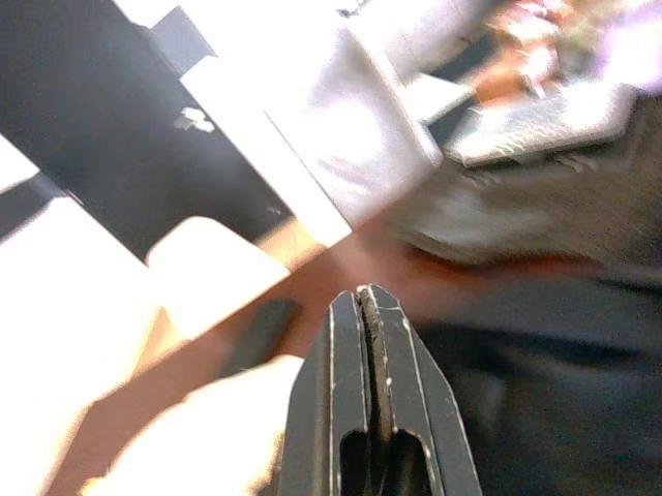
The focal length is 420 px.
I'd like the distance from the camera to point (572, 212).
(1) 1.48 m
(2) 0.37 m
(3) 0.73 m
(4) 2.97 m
2
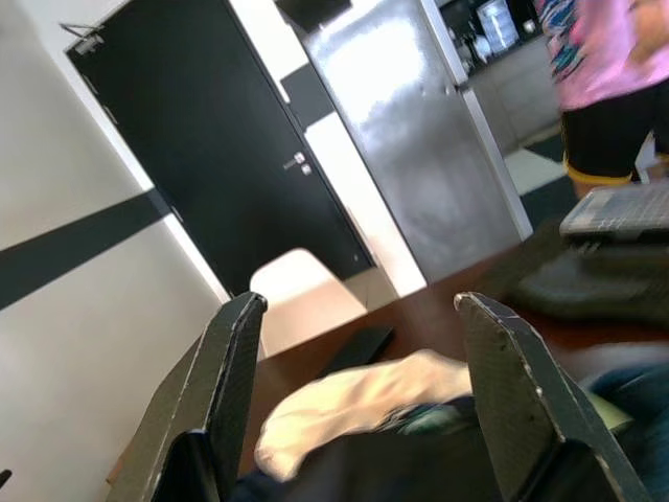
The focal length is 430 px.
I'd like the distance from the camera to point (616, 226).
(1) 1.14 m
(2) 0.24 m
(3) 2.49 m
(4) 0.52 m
4
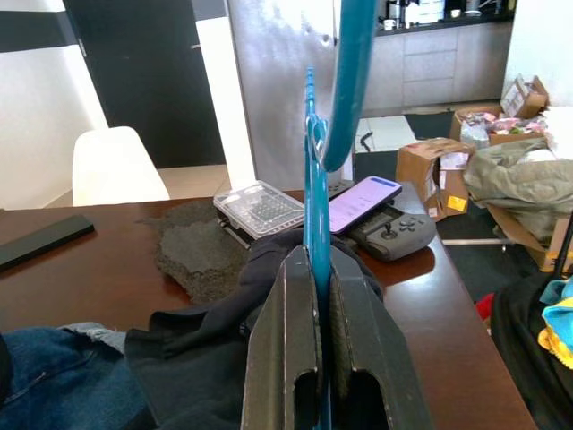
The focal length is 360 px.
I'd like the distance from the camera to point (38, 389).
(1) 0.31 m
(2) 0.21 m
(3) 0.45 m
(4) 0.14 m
1
